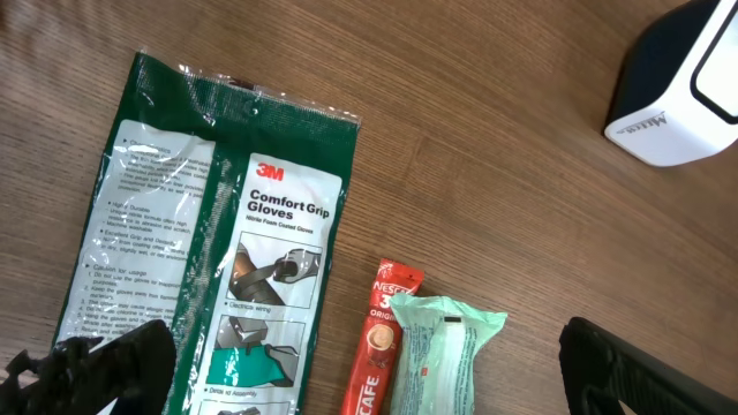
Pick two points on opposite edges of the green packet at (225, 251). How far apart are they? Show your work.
Physical span ≈ 13.2 cm
Opposite edges: (88, 215), (325, 278)
Span in pixels = sqrt((325 - 88)^2 + (278 - 215)^2) = 245 px
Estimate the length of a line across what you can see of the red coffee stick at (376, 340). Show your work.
Physical span ≈ 2.4 cm
Opposite edges: (361, 335), (396, 347)
Span in pixels = sqrt((396 - 361)^2 + (347 - 335)^2) = 37 px
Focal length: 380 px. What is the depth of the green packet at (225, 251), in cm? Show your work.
Depth = focal length * physical span / span in pixels = 380 * 13.2 / 245 = 20.5 cm
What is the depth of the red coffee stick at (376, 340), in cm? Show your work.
Depth = focal length * physical span / span in pixels = 380 * 2.4 / 37 = 24.6 cm
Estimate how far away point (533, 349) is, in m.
0.300
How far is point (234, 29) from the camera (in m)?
0.233
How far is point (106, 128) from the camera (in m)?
0.207
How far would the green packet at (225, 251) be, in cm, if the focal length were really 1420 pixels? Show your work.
Depth = focal length * physical span / span in pixels = 1420 * 13.2 / 245 = 76.5 cm
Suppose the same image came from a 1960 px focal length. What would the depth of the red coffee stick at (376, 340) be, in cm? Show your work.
Depth = focal length * physical span / span in pixels = 1960 * 2.4 / 37 = 127.1 cm
